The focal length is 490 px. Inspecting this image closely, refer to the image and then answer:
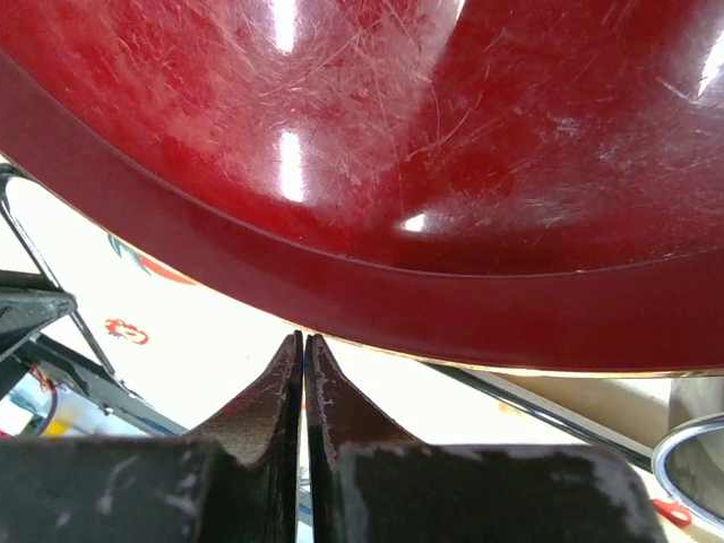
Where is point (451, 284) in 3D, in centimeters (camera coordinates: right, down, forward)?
(2.5, 0.4, 14.3)

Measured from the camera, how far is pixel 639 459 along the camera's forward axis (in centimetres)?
16.6

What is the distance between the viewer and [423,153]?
0.393ft

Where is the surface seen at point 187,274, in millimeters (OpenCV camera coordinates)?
(-59, 1, 160)

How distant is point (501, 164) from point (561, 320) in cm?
4.1

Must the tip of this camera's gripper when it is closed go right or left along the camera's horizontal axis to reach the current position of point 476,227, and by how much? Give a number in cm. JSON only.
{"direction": "right", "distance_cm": 4.7}

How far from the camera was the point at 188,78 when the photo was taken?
0.432 feet

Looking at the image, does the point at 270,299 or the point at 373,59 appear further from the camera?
the point at 270,299

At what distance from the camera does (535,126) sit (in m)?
0.104

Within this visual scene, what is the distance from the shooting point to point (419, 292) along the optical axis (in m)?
0.146

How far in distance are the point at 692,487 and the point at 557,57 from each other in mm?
110

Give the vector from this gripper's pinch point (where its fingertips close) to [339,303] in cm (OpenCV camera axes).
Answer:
(1.0, -1.1, 0.4)

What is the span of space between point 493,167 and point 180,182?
10.4cm

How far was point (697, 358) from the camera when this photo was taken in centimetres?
10.1

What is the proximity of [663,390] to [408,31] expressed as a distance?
0.404 ft

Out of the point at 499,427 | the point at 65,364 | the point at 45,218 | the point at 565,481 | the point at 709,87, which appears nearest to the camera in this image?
the point at 565,481

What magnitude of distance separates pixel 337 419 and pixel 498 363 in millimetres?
59

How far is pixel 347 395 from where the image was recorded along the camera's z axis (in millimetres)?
95

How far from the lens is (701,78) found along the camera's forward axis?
8.7 cm

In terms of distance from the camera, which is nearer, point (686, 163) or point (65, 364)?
point (686, 163)

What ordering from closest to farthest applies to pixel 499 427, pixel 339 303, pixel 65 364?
1. pixel 339 303
2. pixel 499 427
3. pixel 65 364

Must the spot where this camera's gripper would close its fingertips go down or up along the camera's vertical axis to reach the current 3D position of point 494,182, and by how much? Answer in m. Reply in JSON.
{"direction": "up", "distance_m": 0.042}

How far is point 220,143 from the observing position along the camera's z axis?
5.70 inches

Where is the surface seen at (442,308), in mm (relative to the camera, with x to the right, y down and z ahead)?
(22, 10, 141)

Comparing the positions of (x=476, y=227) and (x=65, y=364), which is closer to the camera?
(x=476, y=227)

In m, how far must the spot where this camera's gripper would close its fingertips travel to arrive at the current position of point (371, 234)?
0.038

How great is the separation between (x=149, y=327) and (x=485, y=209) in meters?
0.234
